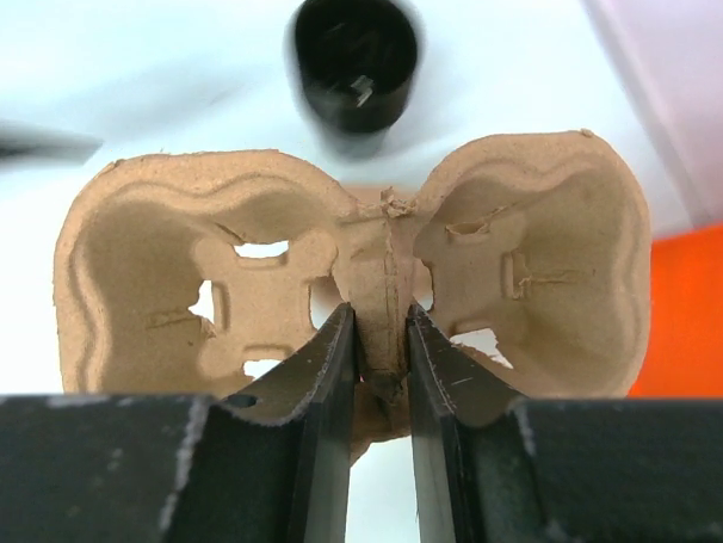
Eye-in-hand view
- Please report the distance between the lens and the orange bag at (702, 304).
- 315 millimetres
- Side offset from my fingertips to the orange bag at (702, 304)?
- 218 millimetres right
